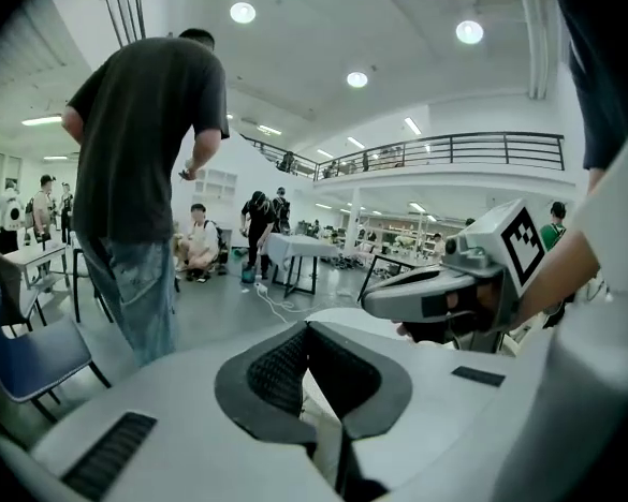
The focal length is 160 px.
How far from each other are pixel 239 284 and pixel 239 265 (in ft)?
2.96

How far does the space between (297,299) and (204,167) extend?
3.58 meters

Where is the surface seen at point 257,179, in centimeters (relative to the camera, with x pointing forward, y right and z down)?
(400.4, -153.2, -193.3)

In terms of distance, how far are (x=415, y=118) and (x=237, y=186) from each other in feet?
21.75

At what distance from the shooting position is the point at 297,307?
196.0 cm

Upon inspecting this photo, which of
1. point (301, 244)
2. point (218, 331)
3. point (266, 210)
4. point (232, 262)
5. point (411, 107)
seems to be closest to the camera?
point (218, 331)

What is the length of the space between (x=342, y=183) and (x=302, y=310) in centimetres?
506.8

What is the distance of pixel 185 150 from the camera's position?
104.88 inches

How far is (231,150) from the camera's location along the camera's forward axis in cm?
334.9

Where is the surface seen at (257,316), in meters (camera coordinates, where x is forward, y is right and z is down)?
(1.594, -0.592, 0.701)

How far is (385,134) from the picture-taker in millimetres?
6017

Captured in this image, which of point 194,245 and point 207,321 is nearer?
point 207,321

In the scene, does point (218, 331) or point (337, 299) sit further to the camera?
point (337, 299)

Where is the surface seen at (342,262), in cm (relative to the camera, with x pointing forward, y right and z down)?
(456.2, 81.9, 32.1)

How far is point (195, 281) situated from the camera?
1.96 metres

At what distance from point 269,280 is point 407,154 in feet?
16.34

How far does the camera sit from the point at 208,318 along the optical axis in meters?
1.35

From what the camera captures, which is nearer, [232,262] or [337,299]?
[337,299]

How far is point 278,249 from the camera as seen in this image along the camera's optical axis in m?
1.98

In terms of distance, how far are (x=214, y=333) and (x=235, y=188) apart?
354.3 centimetres

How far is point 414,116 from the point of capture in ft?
14.14

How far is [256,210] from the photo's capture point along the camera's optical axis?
2301mm

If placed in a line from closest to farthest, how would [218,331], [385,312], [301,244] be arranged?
[385,312]
[218,331]
[301,244]
